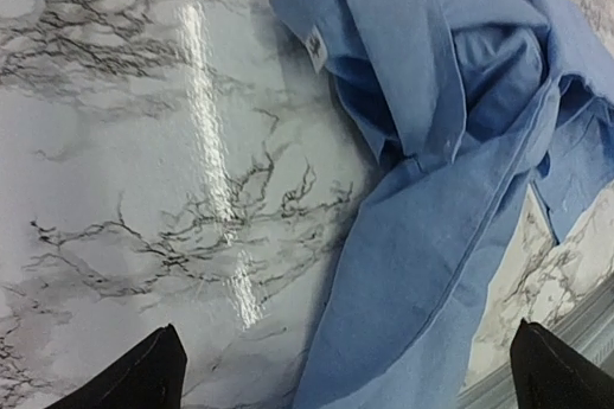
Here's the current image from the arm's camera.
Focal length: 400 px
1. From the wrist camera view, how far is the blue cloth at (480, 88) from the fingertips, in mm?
From the fingertips, the distance to the blue cloth at (480, 88) comes to 201 millimeters.
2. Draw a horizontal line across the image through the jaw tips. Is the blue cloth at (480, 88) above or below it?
In the image, the blue cloth at (480, 88) is above the jaw tips.
